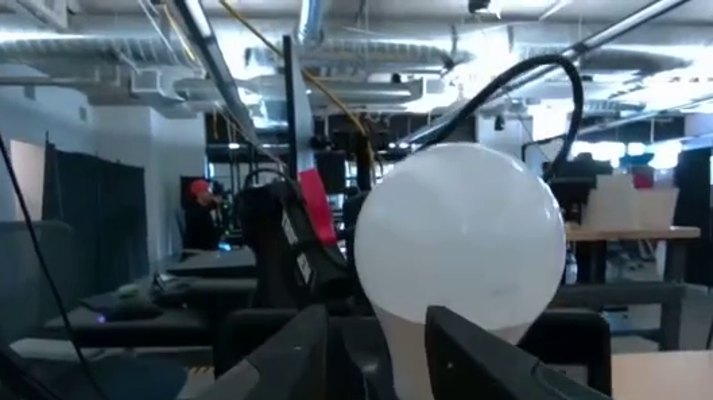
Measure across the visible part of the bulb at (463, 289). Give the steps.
Actual size ≈ 6.0 cm
Endpoints: (363, 208), (521, 336)
Size in pixels = √((521 - 363)² + (336 - 208)²) = 203 px
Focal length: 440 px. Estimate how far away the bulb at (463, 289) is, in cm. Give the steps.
Depth = focal length · actual size / size in pixels = 440 · 6.0 / 203 = 13.0 cm
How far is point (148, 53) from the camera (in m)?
4.29
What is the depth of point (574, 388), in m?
0.07
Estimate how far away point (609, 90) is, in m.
5.14
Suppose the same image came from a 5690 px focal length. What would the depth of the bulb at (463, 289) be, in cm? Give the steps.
Depth = focal length · actual size / size in pixels = 5690 · 6.0 / 203 = 168.2 cm
